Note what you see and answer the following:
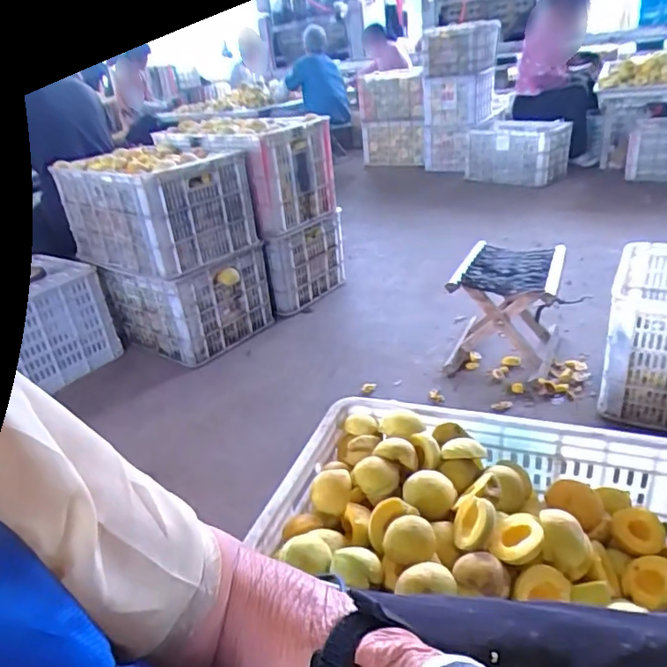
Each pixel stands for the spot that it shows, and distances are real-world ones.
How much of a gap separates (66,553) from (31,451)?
1.88 inches

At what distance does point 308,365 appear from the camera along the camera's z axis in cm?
146.3

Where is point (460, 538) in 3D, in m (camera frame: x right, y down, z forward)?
(0.148, 0.239, 0.646)

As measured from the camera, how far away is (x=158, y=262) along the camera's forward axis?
4.554ft

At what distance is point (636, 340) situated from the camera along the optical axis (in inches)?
44.23

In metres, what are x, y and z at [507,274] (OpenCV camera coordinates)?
(0.417, -0.140, 1.327)

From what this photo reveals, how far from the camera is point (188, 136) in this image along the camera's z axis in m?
1.555

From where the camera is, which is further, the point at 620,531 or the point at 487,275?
the point at 487,275

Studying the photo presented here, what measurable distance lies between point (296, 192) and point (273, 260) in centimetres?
21.0

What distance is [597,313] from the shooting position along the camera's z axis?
1.555 metres

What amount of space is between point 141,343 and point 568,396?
117.7cm

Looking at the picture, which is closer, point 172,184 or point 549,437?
point 549,437

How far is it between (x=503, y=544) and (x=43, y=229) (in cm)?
177.1

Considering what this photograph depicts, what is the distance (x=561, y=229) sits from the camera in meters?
2.309

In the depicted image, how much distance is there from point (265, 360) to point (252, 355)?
1.87 inches

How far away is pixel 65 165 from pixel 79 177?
7.0cm

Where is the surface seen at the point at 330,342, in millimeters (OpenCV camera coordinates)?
(-9, 26, 1557)

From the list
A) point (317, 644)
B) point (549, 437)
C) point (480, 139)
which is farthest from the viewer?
point (480, 139)

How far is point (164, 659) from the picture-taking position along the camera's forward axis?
28.9 centimetres

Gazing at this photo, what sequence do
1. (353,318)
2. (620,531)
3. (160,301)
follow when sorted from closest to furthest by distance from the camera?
(620,531)
(160,301)
(353,318)

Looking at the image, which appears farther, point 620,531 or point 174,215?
point 174,215

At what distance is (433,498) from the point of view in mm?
714

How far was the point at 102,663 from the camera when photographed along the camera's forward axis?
22.0 centimetres
